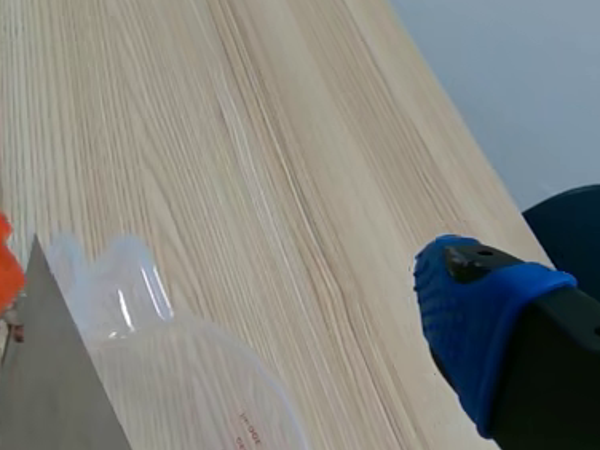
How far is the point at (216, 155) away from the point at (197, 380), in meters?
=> 0.201 m
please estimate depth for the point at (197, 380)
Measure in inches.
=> 8.3 in
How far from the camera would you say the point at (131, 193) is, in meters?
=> 0.333 m
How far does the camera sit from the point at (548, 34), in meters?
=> 0.707 m
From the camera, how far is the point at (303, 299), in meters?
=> 0.346 m
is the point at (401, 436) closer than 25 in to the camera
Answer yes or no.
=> yes
